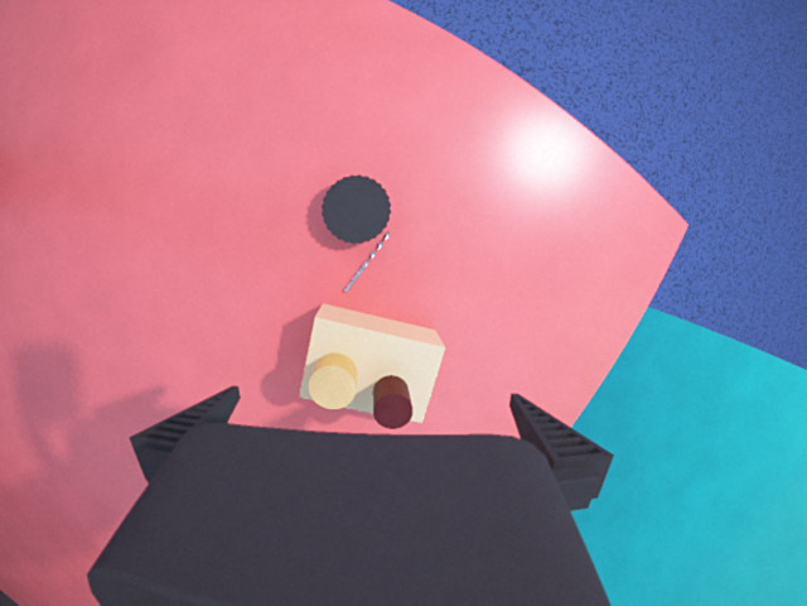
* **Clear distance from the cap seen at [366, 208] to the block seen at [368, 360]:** 0.044 metres
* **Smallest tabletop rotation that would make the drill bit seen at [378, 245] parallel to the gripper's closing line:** 54 degrees
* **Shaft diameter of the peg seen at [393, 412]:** 0.022 metres
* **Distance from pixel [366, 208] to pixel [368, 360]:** 0.090 metres
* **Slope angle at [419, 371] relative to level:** 0 degrees
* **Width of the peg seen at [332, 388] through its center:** 0.026 metres
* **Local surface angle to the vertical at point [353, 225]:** 90 degrees
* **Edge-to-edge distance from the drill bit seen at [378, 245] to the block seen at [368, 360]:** 0.011 metres
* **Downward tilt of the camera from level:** 77 degrees
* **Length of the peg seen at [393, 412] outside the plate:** 0.027 metres
